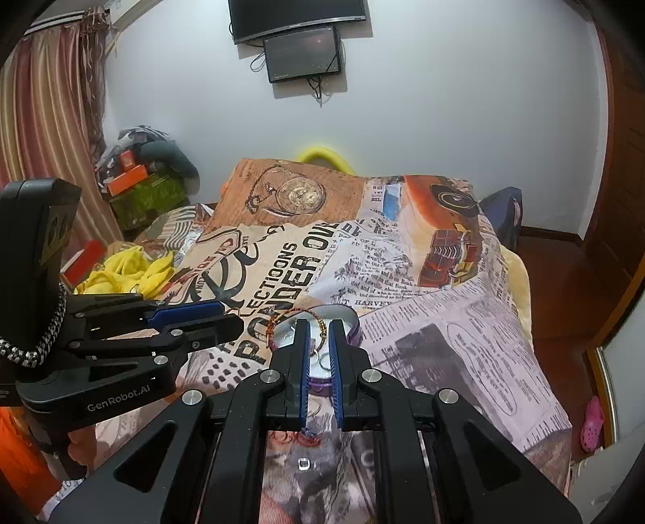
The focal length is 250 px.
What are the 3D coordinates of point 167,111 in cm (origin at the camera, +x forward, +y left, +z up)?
(129.2, 105.0, 110.5)

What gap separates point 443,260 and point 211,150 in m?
1.612

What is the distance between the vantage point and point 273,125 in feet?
4.236

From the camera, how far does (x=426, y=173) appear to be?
1271mm

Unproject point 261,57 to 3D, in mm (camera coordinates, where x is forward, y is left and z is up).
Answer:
(1019, 297, 1188)

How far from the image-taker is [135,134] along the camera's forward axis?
119.3 centimetres

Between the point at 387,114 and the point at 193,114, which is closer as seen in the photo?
the point at 387,114

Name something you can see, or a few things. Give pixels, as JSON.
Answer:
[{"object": "thin gold ring", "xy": [325, 357]}]

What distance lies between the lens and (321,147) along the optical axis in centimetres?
131.5

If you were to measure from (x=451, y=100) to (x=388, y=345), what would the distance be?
136.9 cm

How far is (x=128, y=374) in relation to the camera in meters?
0.074

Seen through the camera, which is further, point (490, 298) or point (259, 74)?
point (259, 74)

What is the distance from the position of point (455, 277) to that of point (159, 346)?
1.295 feet

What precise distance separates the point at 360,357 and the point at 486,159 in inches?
61.37

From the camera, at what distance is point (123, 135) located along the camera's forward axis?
1171 millimetres

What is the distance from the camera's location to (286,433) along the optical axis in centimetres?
18.8

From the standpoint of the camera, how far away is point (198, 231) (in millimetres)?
769

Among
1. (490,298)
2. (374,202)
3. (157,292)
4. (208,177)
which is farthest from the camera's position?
(208,177)
